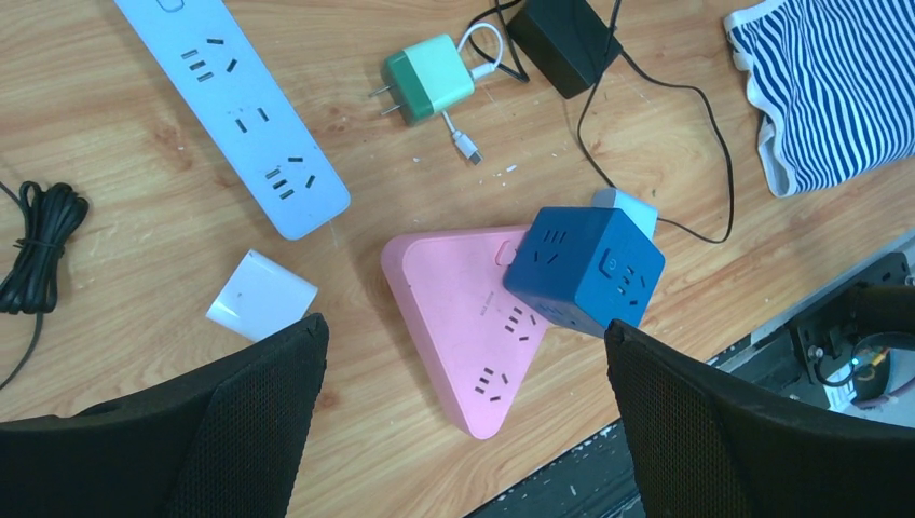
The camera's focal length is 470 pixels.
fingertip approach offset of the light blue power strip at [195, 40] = 151 millimetres
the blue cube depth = 239 millimetres
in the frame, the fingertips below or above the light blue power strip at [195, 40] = Below
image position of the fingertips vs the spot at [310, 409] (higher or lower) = Higher
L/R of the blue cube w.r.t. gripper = Right
